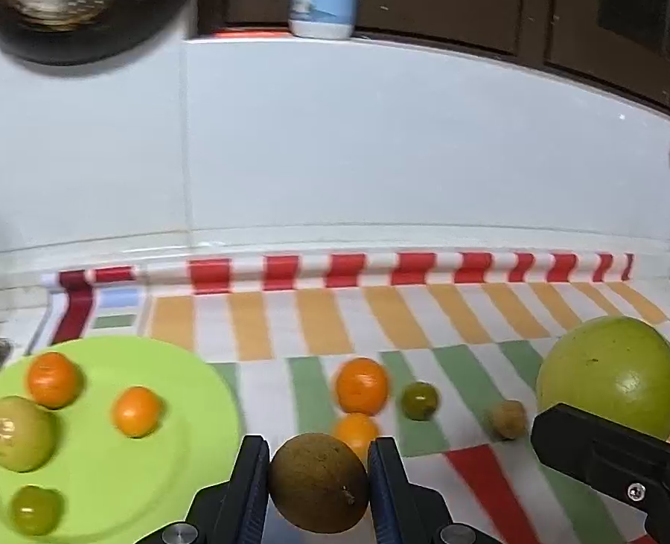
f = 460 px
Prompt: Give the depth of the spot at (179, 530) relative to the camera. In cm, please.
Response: roughly 7 centimeters

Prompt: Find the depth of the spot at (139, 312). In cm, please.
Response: roughly 41 centimeters

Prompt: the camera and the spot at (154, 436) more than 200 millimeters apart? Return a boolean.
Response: true

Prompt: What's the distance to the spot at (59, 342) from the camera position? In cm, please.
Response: roughly 36 centimeters

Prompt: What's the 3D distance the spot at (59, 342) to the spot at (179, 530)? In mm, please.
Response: roughly 365 millimeters

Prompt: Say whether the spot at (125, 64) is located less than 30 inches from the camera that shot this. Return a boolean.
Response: true

